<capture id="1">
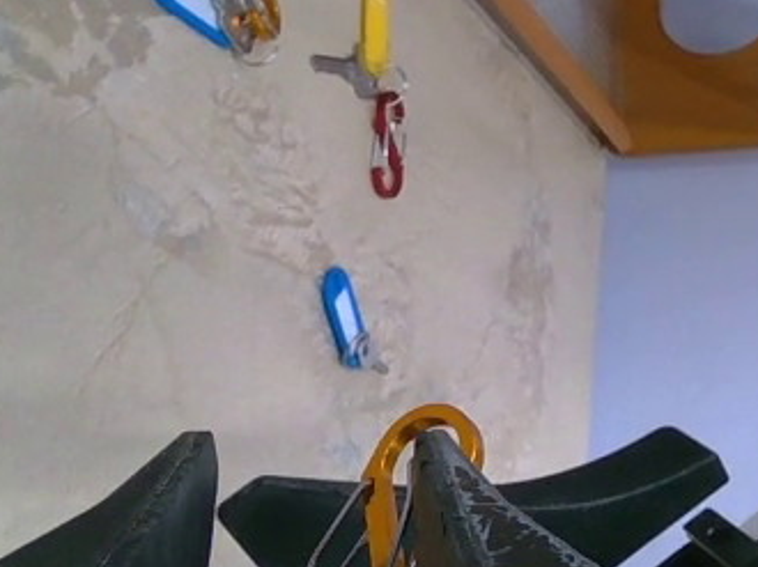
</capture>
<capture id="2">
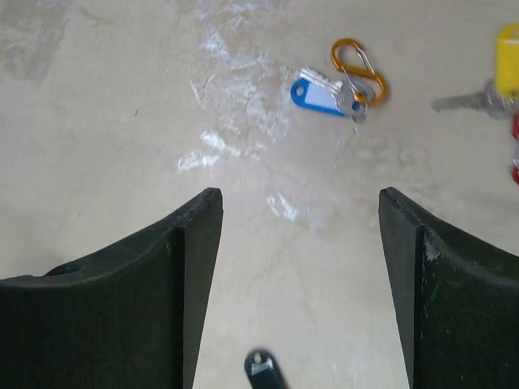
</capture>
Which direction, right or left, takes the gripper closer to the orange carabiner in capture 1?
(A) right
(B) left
B
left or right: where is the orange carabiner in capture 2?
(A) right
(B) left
A
